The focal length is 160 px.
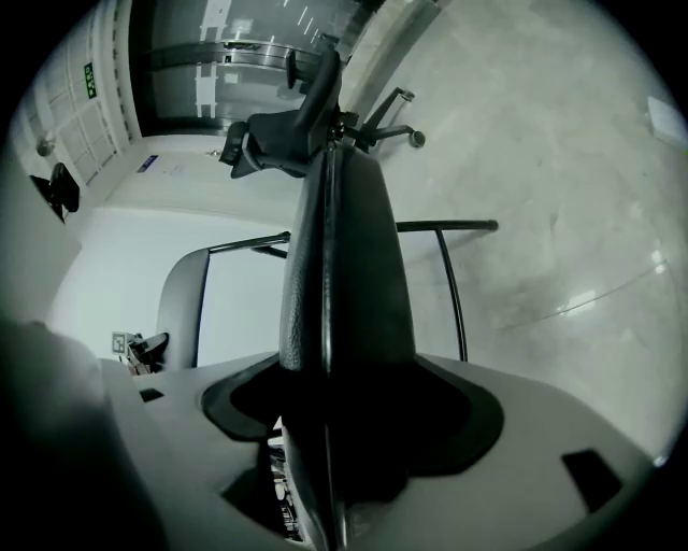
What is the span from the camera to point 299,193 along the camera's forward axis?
4.557 feet

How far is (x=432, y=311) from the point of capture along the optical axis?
483 mm

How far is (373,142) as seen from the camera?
70.0 centimetres

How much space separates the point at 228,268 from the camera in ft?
2.891

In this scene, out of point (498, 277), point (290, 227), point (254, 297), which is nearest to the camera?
point (498, 277)

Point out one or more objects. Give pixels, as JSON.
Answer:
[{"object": "backrest", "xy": [181, 301]}]

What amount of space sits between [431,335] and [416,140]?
0.735m

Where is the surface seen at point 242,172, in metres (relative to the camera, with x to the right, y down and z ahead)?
(-0.697, -0.686, 0.875)

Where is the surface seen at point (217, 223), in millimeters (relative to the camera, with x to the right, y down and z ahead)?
(-905, -365, 941)

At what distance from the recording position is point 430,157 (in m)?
0.519

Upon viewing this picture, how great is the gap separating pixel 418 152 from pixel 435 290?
1.934ft

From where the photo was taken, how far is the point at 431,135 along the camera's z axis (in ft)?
1.643

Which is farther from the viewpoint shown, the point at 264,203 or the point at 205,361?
the point at 264,203

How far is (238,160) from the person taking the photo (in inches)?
34.69

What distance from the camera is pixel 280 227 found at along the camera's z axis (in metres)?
1.122

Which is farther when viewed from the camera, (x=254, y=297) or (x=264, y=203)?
(x=264, y=203)

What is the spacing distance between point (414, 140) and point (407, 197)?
0.792ft

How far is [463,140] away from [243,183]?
5.127ft
